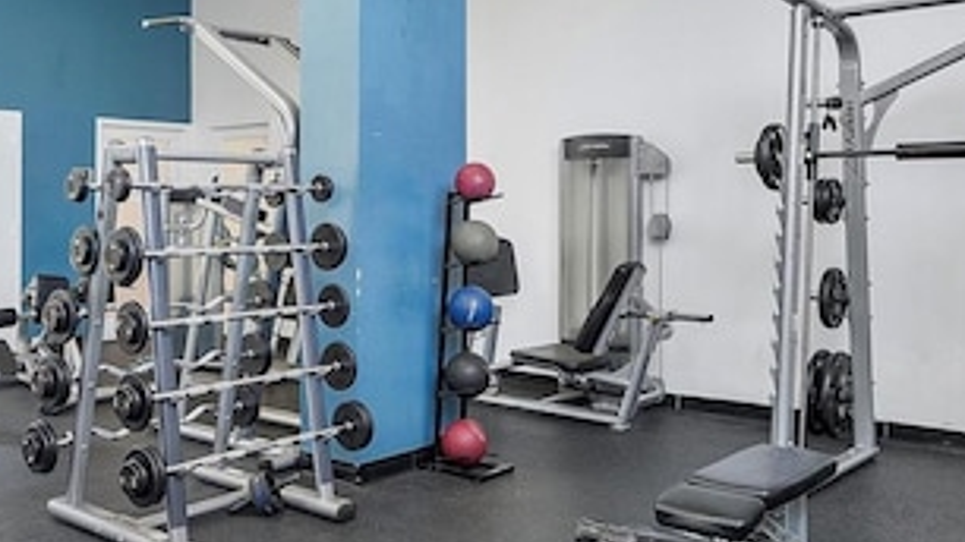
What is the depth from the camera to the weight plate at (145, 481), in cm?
320.5
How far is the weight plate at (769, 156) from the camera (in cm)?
359.6
